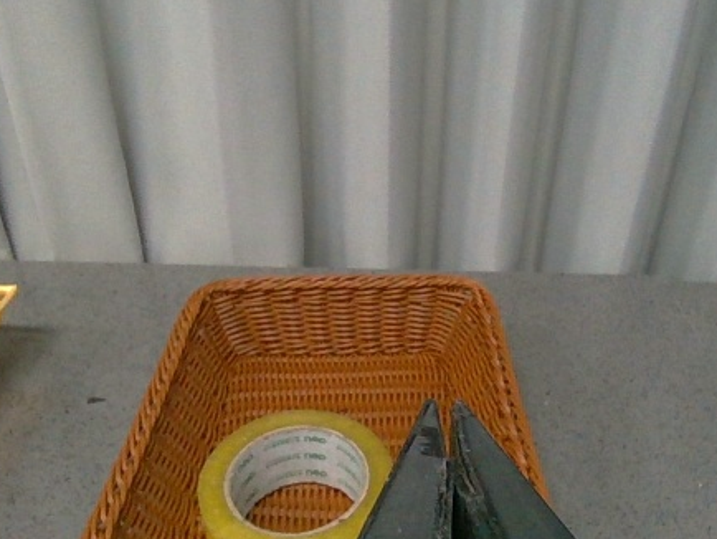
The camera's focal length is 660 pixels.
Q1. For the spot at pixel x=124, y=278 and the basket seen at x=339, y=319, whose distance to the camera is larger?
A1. the spot at pixel x=124, y=278

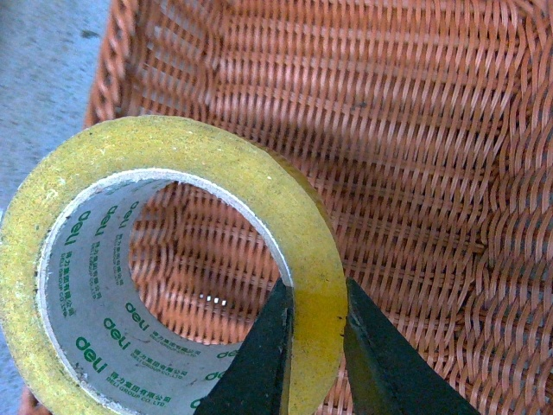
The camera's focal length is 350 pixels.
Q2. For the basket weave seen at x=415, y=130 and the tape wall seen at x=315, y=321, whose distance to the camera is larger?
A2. the basket weave

